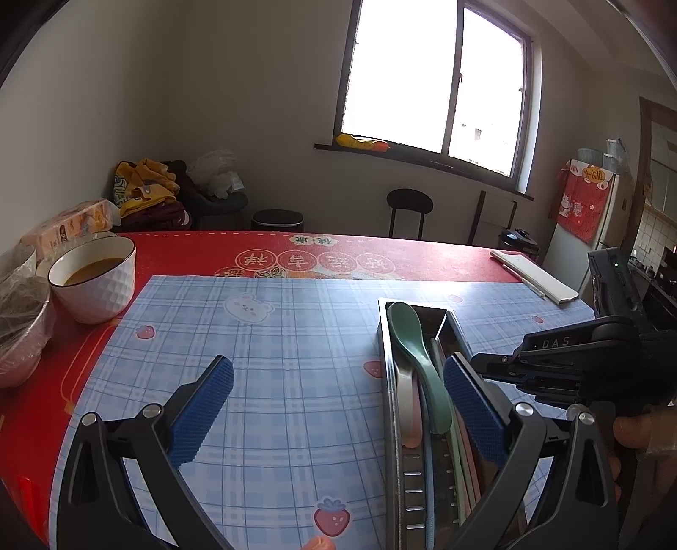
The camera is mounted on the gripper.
### How far back from the lens is the red tablecloth at (178, 250) (millimetres)?
435

### How far does the camera sit from the green spoon at (417, 356) (millimetres)?
234

### Tell me how far into the scene the plaid mat at (262, 360) sits, measured from the camera. Report lengths in millimetres.
248

### Camera-to-spot at pixel (420, 309) range (millimetres)?
302

### Of the spot at pixel (154, 394) and the spot at pixel (380, 192), which one is farther from the camera?
spot at pixel (380, 192)

### The spot at pixel (273, 380) is how far from the camera (millimetres)?
229

### I'd like to know the distance between the spot at pixel (420, 309) and the plaid mat at (262, 360). Report lengths in millimetres.
189

### The spot at pixel (441, 127) and the spot at pixel (324, 137): which is further from the camera?
spot at pixel (441, 127)

